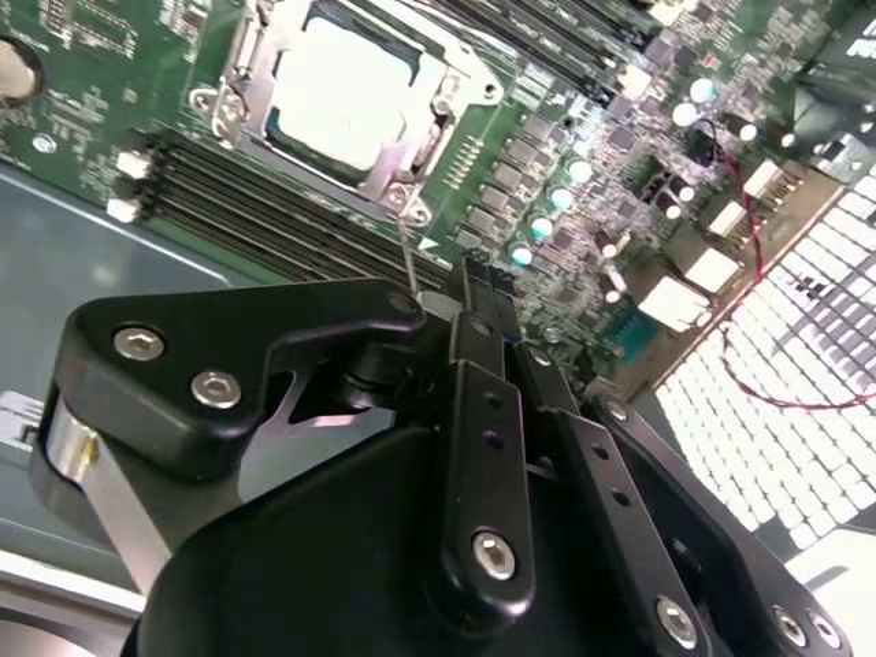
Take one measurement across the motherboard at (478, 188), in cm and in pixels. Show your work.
Real span ≈ 29.7 cm
Edges: (60, 188), (835, 188)
Span in the image = 835 - 60 = 775 px
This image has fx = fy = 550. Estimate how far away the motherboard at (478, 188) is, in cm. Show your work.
Depth = focal length × real span / span in the image = 550 × 29.7 / 775 = 21.1 cm
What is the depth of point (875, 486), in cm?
13.2
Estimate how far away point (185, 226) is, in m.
0.230
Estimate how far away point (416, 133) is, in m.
0.203
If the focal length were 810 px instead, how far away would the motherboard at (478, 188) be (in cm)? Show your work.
Depth = focal length × real span / span in the image = 810 × 29.7 / 775 = 31.0 cm
